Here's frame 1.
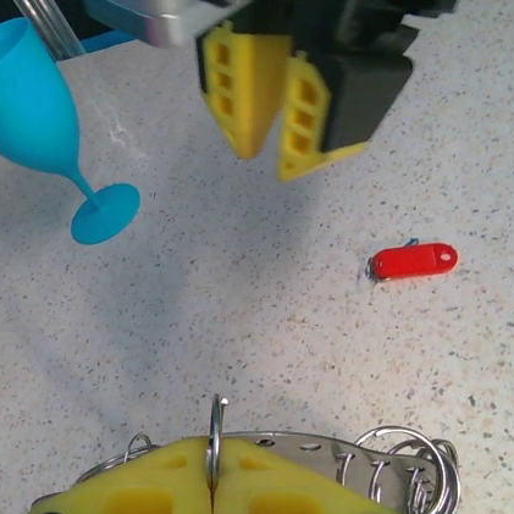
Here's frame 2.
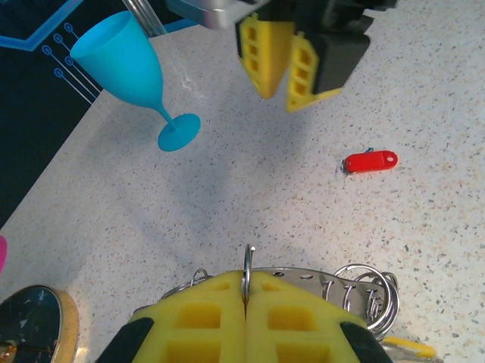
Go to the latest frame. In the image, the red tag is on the right.
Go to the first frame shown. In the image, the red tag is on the right.
